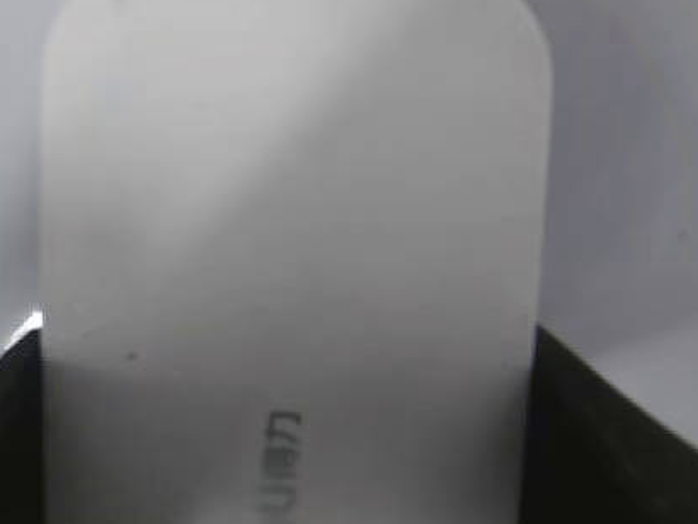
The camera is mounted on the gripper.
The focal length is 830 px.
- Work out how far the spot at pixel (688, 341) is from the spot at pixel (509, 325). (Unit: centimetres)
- Approximately 5.6cm
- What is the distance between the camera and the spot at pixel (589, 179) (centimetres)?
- Approximately 13.7cm
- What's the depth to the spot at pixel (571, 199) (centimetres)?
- Approximately 13.8cm
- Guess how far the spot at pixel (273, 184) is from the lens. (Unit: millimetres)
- Approximately 97mm
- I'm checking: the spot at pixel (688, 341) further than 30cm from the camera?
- No
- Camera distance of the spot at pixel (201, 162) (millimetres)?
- Approximately 96mm
